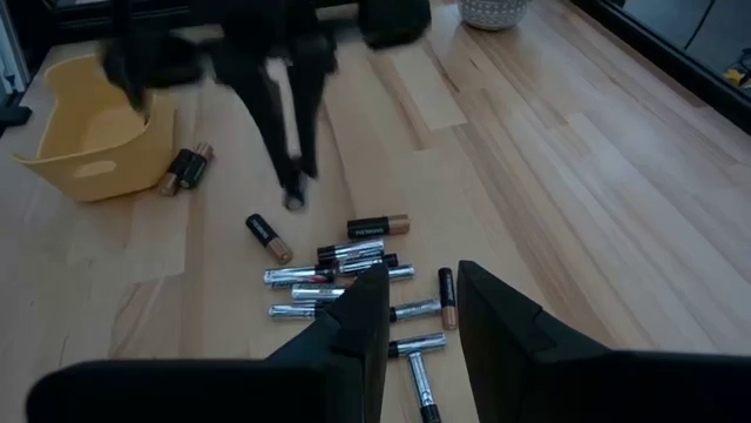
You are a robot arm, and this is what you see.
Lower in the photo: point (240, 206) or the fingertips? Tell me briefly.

The fingertips are lower in the photo.

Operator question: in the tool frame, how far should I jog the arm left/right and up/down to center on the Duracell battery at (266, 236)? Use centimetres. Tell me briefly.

Go 9.6 cm to the left and 6.3 cm down.

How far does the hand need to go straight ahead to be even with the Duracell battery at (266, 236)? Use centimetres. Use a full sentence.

Along the tool axis, the Duracell battery at (266, 236) sits beyond the tool tip by 16.9 cm.

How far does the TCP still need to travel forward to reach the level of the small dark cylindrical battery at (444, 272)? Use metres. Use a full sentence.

Moving straight along its axis, the tool tip reaches the level of the small dark cylindrical battery at (444, 272) after 0.146 m.

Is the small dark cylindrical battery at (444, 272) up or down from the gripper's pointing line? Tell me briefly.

Go down.

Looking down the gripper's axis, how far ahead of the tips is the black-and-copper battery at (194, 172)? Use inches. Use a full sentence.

The axial distance from the jaws to the black-and-copper battery at (194, 172) is 9.1 in.

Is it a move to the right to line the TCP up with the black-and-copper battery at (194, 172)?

no

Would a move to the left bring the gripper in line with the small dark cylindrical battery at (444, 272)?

no

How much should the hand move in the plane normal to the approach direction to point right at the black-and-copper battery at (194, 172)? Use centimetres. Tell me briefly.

It's 17.4 cm to the left and 2.8 cm down.

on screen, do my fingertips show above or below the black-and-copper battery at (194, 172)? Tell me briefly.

The fingertips appear below the black-and-copper battery at (194, 172) in the image.

